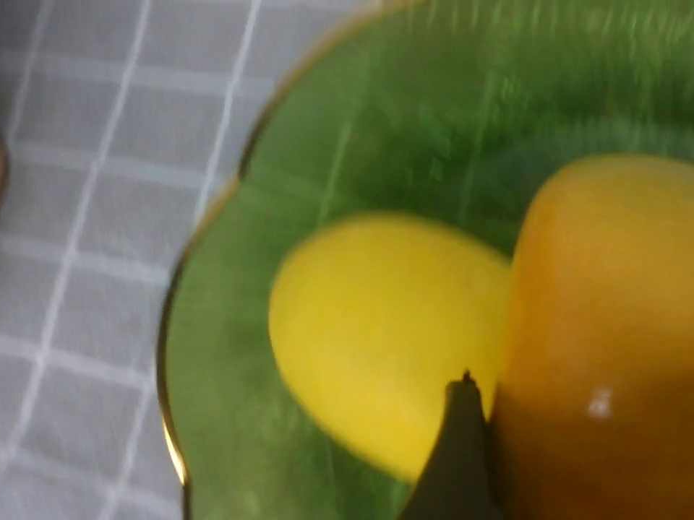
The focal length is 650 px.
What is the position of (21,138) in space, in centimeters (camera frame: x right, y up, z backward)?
(-13.8, 5.2, -29.3)

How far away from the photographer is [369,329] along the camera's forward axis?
155mm

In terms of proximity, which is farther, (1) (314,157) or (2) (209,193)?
(2) (209,193)

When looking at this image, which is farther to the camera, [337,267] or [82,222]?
[82,222]

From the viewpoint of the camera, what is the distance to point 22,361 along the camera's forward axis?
27.2 centimetres

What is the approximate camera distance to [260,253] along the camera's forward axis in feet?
0.687

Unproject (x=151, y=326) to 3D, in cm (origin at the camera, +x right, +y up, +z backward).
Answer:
(-7.4, -2.5, -25.5)

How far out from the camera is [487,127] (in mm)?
219

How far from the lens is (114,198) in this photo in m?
0.271

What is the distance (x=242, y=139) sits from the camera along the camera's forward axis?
0.255 metres

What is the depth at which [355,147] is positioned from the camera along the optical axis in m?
0.220

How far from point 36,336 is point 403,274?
0.180 m

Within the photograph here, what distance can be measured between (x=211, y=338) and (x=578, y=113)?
5.40 inches

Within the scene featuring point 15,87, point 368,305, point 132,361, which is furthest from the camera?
point 15,87

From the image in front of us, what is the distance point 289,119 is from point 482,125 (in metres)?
0.065

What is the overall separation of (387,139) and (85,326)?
0.460 ft

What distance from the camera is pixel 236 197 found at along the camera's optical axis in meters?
0.202

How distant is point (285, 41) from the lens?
0.257 m

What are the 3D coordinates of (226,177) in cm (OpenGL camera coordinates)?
(-4.6, 3.2, -25.5)

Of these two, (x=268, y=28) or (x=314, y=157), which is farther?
(x=268, y=28)

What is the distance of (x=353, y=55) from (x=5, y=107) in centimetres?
17.6

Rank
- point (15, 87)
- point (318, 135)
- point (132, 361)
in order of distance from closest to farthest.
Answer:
point (318, 135), point (132, 361), point (15, 87)

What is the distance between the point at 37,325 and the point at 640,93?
0.240 metres
